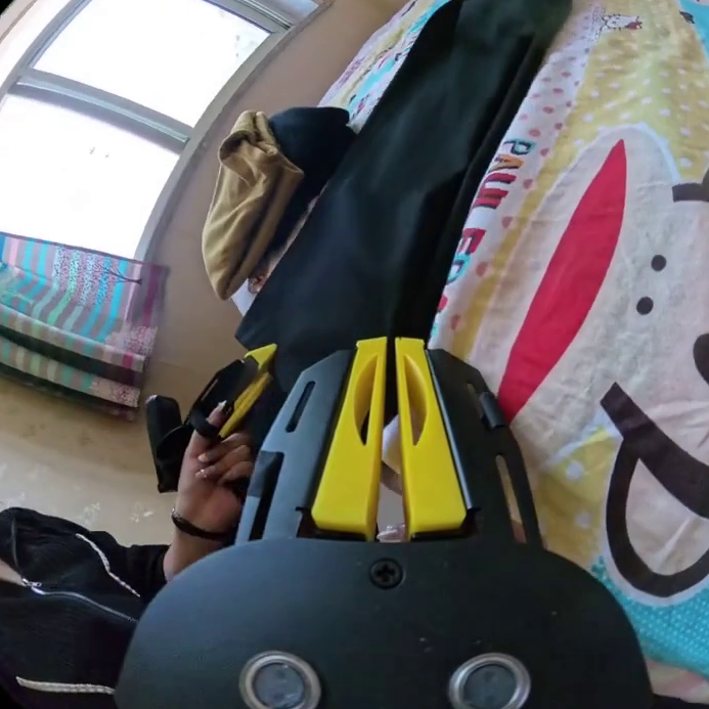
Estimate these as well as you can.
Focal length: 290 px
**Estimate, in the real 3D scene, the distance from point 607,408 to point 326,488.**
Roughly 11.2 cm.

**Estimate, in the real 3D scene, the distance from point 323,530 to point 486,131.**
Roughly 27.5 cm.

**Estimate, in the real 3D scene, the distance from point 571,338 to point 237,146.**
Roughly 52.1 cm.

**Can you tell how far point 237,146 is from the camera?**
Roughly 37.9 cm.

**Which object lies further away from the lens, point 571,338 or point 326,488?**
Point 571,338.

